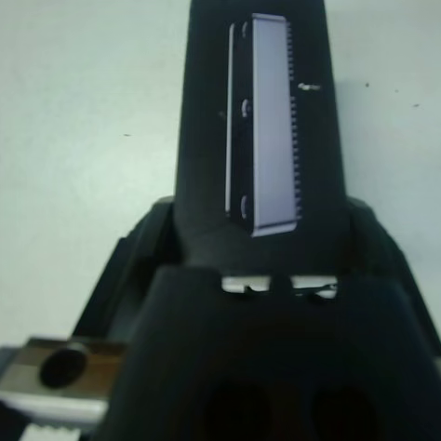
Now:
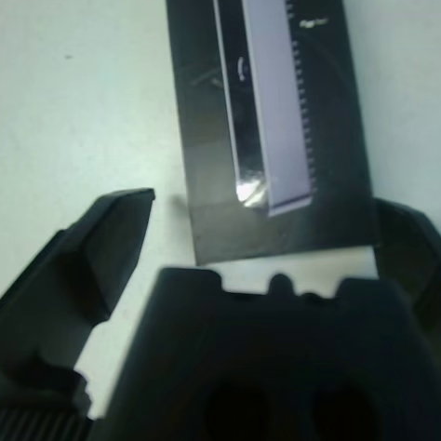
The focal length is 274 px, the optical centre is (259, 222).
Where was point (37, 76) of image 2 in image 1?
[99, 148]
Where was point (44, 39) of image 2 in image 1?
[106, 119]
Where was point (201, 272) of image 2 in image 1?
on the gripper
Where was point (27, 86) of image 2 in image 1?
[89, 154]
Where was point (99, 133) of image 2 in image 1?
[147, 196]
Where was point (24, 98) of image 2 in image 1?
[86, 163]
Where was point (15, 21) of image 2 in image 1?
[81, 100]
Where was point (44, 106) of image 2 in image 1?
[103, 171]
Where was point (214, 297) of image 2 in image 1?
on the gripper
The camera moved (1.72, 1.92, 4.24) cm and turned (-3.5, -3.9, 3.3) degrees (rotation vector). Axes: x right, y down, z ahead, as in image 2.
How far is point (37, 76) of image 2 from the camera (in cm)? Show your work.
Match in image 1: (99, 148)
Lens distortion: small
With the camera's turn undone = (99, 148) rotated by (3.5, 3.9, -3.3) degrees = (116, 142)
Disparity in x = 116 - 37 = 79 px
Pixels from centre = 116 - 259 = -143 px
Depth = (focal length * move right - pixels from centre * move ahead) / disparity = (274 * 1.72 - (-143) * 4.24) / 79 = (471.28 - (-606.32)) / 79 = 1077.6 / 79 = 13.6 cm
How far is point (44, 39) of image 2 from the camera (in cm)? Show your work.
Match in image 1: (106, 119)
Lens distortion: too large to triangulate
Depth: about 12.8 cm
